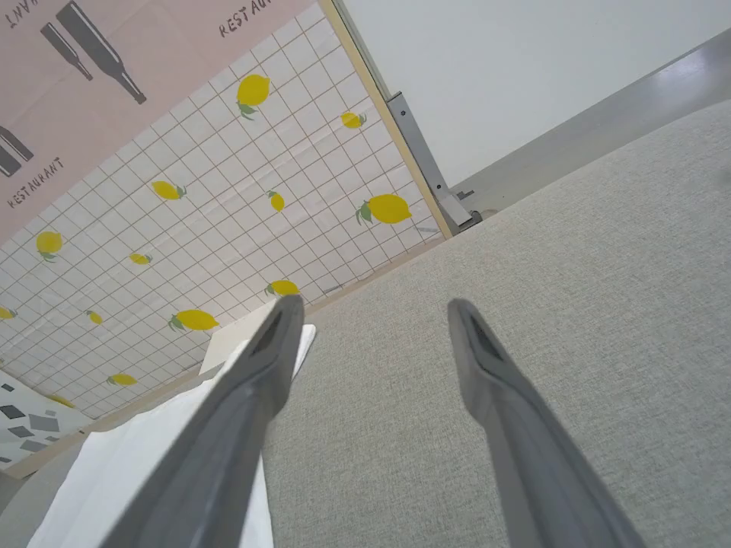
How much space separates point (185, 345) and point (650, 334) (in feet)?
3.533

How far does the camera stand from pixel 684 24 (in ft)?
2.779

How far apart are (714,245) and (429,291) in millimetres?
198

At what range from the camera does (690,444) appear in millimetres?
162

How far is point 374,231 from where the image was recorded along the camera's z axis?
883mm

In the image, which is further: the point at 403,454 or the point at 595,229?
the point at 595,229

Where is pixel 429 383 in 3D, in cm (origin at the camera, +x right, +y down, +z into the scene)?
(4.4, 7.5, 25.8)

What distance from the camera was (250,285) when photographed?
0.944 m

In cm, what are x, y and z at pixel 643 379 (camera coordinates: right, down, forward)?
(14.5, 5.5, 19.2)

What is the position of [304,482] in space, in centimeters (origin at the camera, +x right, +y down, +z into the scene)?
(-4.1, 14.1, 25.2)

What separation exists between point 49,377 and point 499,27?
1.517 meters

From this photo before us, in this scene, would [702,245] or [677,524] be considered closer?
[677,524]

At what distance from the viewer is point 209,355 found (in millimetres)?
939

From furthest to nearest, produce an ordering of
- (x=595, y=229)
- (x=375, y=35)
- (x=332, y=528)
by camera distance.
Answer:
(x=375, y=35)
(x=595, y=229)
(x=332, y=528)

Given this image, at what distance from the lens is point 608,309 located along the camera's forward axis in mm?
232

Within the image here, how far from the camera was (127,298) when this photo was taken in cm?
93.4

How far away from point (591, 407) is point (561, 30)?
96.0 centimetres

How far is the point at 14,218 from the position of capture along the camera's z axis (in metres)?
0.787

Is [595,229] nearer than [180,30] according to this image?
Yes

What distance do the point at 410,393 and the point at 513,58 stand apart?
900 millimetres

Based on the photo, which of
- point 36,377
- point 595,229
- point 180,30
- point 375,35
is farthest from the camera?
point 36,377

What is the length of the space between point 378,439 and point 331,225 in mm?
666

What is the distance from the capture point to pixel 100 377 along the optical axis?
1.083 meters
